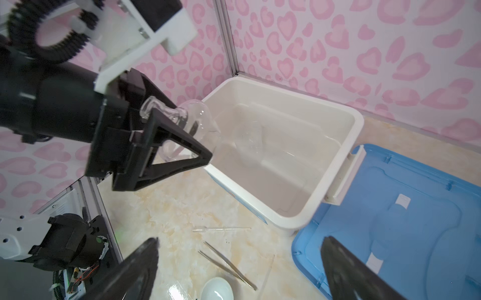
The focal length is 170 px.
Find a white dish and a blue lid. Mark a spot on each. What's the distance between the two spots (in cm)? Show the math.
White dish: at (216, 290), depth: about 31.5 cm
Blue lid: at (404, 221), depth: about 32.2 cm
Offset across the image: about 37.9 cm
Depth offset = 32.2 - 31.5 = 0.7 cm
Distance = sqrt(offset across the image^2 + depth offset^2) = sqrt(37.9^2 + 0.7^2) = 37.9 cm
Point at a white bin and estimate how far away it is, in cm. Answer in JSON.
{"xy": [311, 128], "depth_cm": 36.9}
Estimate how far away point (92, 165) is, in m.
0.12
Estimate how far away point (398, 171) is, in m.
0.38
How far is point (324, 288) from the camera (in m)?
0.29
